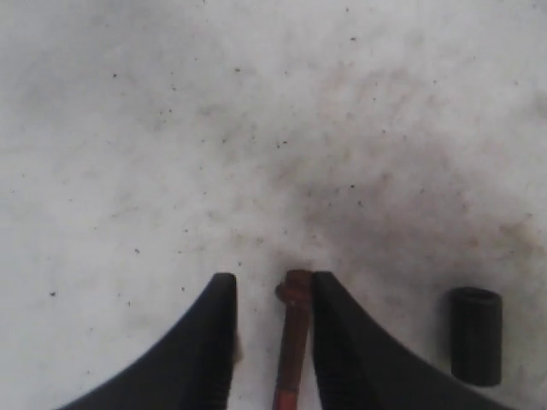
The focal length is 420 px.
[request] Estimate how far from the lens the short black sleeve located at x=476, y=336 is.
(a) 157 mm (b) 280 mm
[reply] (a) 157 mm
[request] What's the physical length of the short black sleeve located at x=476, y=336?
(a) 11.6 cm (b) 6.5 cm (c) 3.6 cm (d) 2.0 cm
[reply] (c) 3.6 cm
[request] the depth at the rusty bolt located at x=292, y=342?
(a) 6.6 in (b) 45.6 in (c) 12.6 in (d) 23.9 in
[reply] (a) 6.6 in
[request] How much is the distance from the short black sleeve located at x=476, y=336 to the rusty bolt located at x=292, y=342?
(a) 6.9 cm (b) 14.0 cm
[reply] (a) 6.9 cm
